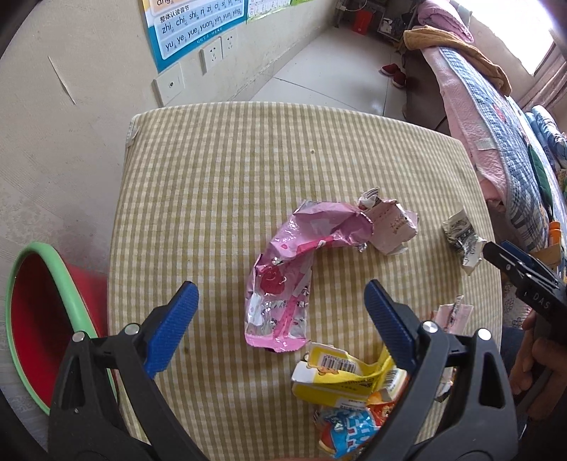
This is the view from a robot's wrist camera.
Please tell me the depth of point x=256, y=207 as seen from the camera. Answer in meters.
0.205 meters
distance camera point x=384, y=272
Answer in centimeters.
19.8 centimeters
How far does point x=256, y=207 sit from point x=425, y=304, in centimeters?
21.2 centimeters
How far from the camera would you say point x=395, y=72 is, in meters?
1.062 meters
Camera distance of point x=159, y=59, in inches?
12.5 inches
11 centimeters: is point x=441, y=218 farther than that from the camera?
yes
